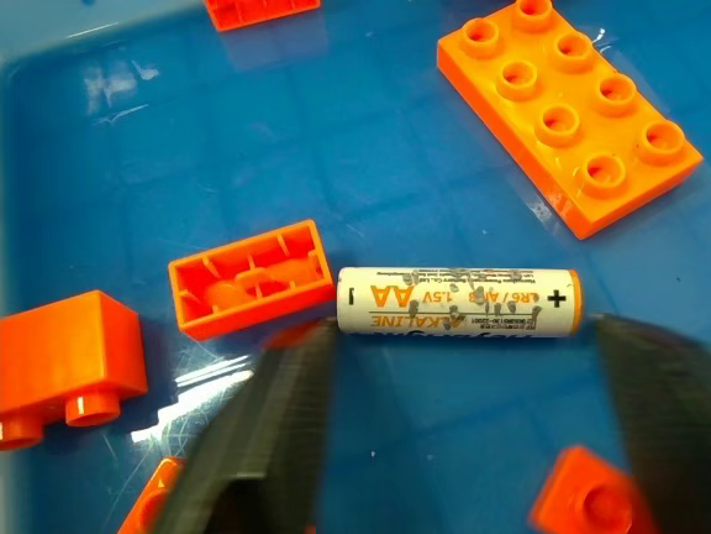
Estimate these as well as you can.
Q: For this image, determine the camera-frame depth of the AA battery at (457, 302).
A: Approximately 10.0 cm.
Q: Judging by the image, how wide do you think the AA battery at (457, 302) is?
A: Approximately 1.4 cm.
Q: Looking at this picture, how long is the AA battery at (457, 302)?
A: Approximately 5.1 cm.
